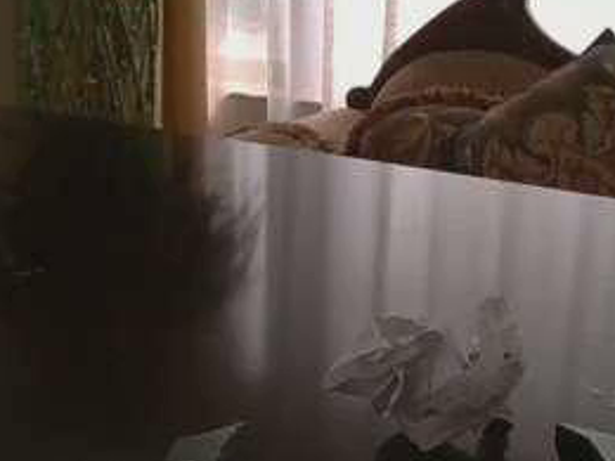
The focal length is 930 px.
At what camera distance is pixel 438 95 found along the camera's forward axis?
1.548m

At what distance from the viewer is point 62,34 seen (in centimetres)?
202.7

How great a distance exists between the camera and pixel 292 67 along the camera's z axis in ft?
8.605

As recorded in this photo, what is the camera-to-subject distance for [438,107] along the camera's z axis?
1.526 meters

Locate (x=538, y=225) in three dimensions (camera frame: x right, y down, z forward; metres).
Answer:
(0.107, -0.002, 0.424)

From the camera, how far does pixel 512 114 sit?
4.605ft

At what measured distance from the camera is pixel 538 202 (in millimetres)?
463

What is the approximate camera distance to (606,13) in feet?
7.027

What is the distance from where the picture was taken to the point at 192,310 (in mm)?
352

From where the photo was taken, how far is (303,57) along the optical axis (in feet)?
8.505
